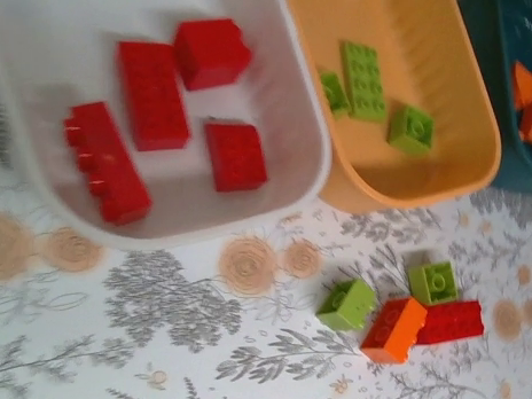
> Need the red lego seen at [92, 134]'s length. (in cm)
About 6.7 centimeters.
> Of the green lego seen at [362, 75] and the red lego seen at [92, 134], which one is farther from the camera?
I think the green lego.
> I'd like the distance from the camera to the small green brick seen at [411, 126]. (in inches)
Looks like 14.7 inches.
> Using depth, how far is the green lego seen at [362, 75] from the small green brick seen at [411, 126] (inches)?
Looks like 2.3 inches.
